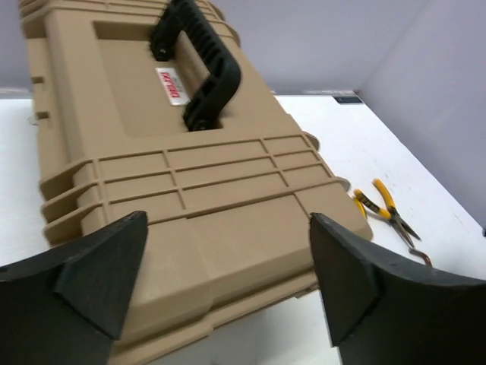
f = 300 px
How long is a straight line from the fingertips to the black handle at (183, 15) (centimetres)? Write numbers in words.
twenty-three centimetres
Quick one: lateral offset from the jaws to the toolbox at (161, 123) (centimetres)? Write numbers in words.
left: six centimetres
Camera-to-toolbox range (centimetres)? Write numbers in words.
twenty-seven centimetres
